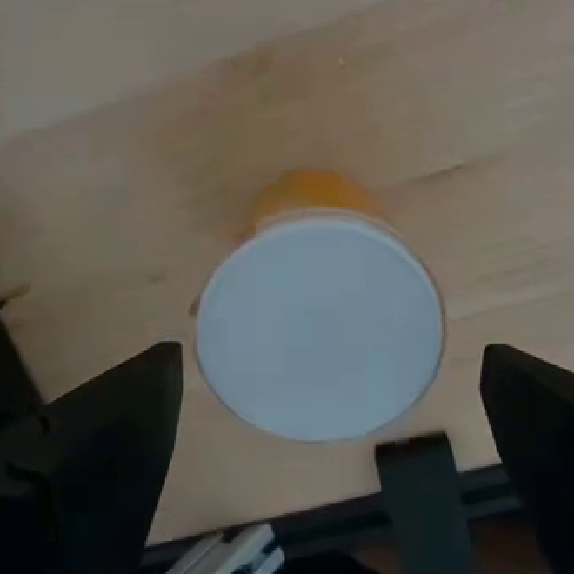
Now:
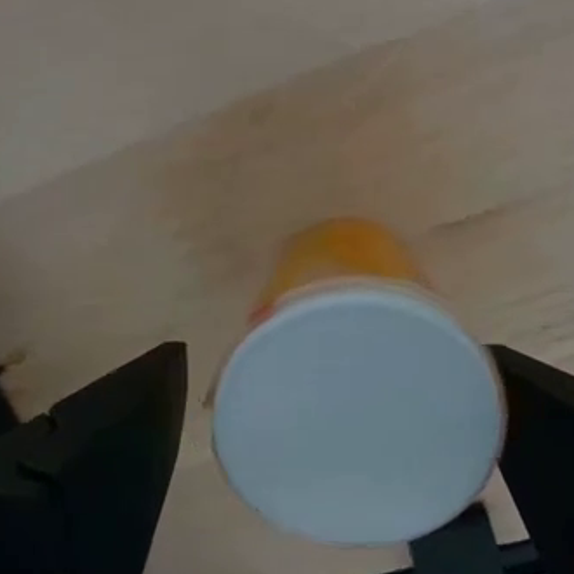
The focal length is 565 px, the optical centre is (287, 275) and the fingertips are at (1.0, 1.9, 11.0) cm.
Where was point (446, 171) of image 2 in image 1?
[421, 127]
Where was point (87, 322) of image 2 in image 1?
[85, 261]
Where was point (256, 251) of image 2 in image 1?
[244, 197]
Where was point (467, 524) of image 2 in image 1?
[430, 451]
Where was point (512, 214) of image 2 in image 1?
[481, 170]
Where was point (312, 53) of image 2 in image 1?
[304, 13]
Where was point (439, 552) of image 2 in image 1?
[404, 477]
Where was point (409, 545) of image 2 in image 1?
[376, 463]
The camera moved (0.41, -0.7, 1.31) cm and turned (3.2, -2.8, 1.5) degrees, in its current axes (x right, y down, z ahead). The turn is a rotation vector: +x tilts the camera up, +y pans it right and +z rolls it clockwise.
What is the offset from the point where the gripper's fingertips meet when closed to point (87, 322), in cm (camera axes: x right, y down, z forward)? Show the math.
Match in image 1: (85, 261)
Lens distortion: small
Corrected for the turn = (85, 261) rotated by (-3.2, 2.8, -1.5) degrees = (116, 297)
Disparity in x = 116 - 87 = 29 px
Pixels from centre = 116 - 287 = -171 px
Depth = (focal length * move right - pixels from centre * move ahead) / disparity = (565 * 0.41 - (-171) * 1.31) / 29 = (231.65 - (-224.01)) / 29 = 455.66 / 29 = 15.7 cm
Right of the camera = (x - centre x) * depth / focal length = (87 - 287) * 15.7 / 565 = -5.6 cm
Down from the camera = (y - centre y) * depth / focal length = (322 - 275) * 15.7 / 565 = 1.3 cm
Offset = (right, down, depth) - fingertips = (-5.6, 1.3, 15.7) - (1.0, 1.9, 11.0) = (-6.6, -0.6, 4.7) cm
Would closing now pinch that exact spot? no
